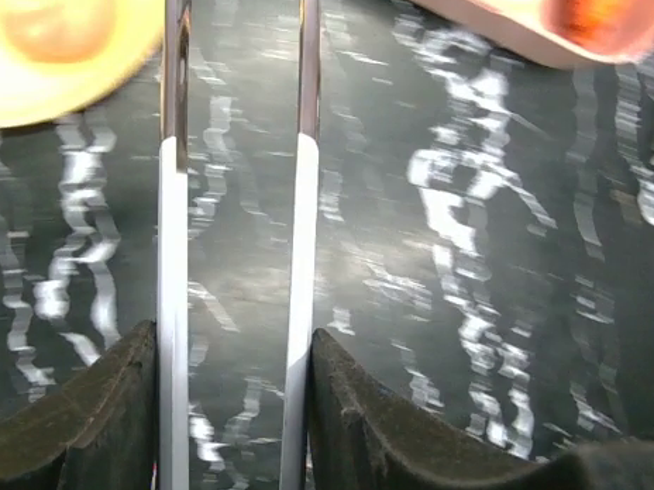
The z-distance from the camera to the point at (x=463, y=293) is 36.9cm.
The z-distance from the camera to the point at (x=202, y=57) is 30.7cm.
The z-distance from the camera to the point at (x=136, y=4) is 28.3cm.
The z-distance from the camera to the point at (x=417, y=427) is 8.7cm.
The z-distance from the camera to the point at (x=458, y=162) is 35.4cm.
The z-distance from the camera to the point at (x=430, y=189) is 35.3cm.
